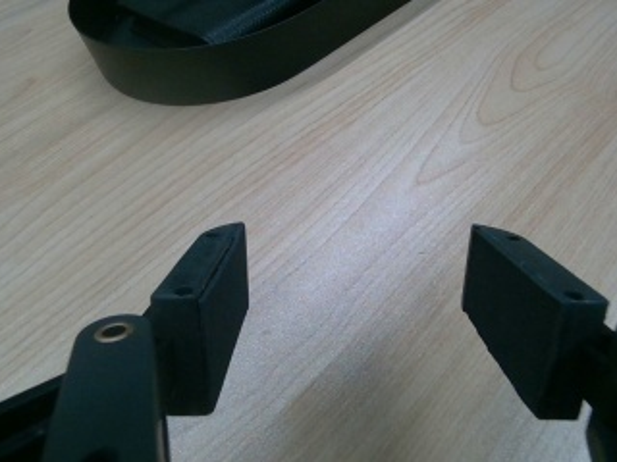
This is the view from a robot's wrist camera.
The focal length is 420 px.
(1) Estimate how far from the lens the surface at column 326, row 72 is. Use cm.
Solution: roughly 22.0 cm
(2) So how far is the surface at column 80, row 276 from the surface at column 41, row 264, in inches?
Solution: roughly 0.8 in
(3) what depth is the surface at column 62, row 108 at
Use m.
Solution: roughly 0.227 m
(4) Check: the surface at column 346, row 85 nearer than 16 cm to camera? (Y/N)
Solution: N
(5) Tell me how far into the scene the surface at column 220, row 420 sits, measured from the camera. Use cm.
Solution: roughly 12.4 cm
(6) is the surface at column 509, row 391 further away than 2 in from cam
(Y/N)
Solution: Y
